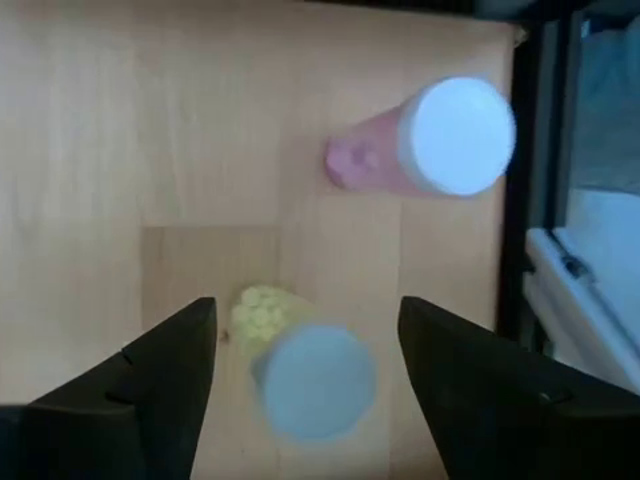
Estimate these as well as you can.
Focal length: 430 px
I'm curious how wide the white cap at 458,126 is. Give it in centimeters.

2.7 cm

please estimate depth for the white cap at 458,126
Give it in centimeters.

9.4 cm

